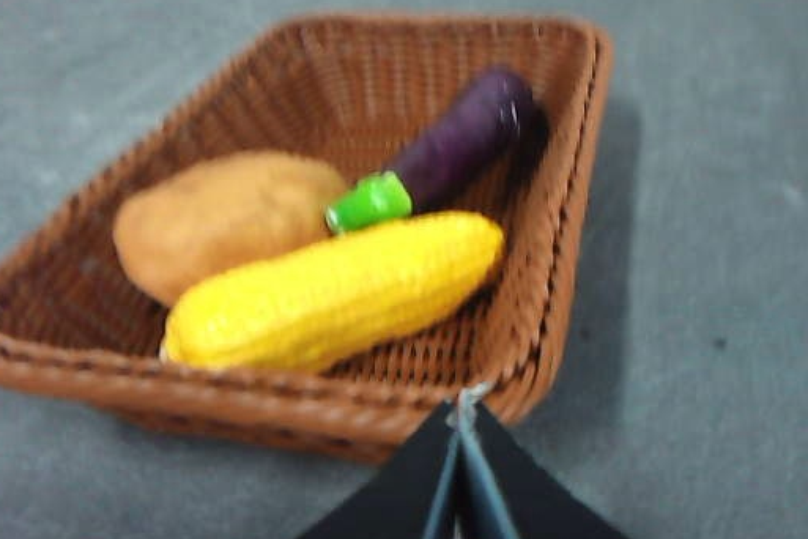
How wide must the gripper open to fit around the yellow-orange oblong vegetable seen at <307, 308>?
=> 4.2 centimetres
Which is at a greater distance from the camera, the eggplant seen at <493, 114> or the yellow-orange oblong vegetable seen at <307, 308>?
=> The eggplant
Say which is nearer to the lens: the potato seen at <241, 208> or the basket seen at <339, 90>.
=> The potato
